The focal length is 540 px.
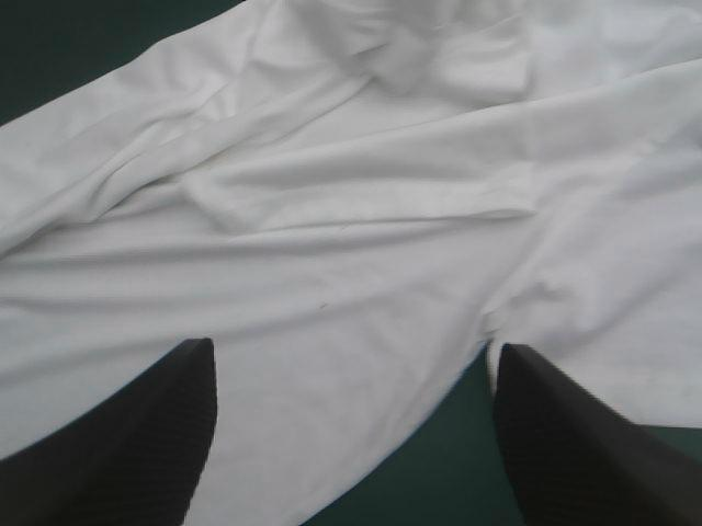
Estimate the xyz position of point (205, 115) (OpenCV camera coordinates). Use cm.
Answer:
(-9.4, -8.0, 35.5)

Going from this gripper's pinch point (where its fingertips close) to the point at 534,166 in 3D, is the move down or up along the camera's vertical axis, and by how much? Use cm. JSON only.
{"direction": "up", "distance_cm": 7.1}

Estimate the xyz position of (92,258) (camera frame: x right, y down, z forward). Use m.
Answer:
(-0.171, 0.014, 0.364)

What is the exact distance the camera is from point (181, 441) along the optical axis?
0.332 ft

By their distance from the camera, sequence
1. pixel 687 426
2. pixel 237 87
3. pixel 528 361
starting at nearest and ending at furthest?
pixel 528 361 < pixel 687 426 < pixel 237 87

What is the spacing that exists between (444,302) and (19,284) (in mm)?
295

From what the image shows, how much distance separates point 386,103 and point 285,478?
22.5cm

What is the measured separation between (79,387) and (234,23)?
26.1 cm

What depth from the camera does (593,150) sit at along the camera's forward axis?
0.931ft

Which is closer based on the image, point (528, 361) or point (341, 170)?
point (528, 361)

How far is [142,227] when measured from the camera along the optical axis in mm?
352

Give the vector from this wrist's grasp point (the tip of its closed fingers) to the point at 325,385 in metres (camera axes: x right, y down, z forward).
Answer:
(-0.016, 0.053, 0.189)

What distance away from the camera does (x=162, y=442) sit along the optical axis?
0.304ft

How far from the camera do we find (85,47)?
39.5 cm

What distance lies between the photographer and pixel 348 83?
327mm

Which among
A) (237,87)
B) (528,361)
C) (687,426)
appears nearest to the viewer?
(528,361)

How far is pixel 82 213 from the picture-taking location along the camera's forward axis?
369mm

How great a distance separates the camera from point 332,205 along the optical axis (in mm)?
320

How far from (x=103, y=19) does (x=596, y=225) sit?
35.7 centimetres

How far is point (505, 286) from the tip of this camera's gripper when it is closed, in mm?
186

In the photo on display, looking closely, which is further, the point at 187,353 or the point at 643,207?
the point at 643,207

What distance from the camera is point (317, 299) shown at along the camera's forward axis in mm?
318

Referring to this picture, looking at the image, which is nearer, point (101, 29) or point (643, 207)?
point (643, 207)

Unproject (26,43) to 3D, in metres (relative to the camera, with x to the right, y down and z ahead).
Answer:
(-0.243, -0.146, 0.411)

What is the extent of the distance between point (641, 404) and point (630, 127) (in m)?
0.138

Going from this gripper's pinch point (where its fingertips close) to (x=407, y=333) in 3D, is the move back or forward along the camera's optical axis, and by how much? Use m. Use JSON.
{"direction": "forward", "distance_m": 0.179}

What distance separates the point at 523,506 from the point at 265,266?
241mm
